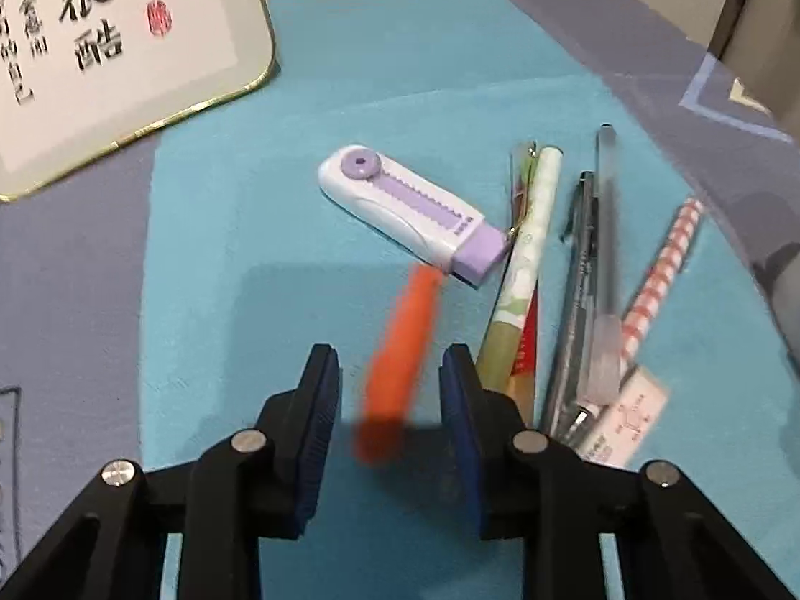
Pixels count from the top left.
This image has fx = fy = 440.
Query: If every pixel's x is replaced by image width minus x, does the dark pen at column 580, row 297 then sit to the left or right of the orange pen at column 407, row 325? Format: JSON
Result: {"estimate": "left"}
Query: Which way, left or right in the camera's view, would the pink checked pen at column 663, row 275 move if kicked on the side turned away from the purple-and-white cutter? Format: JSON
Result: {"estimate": "left"}
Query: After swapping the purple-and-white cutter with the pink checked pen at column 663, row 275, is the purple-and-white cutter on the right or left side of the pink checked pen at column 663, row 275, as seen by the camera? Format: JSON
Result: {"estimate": "right"}
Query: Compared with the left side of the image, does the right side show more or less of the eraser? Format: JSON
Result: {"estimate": "more"}
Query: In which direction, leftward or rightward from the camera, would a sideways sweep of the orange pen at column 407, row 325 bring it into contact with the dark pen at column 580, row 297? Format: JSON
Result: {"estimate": "rightward"}
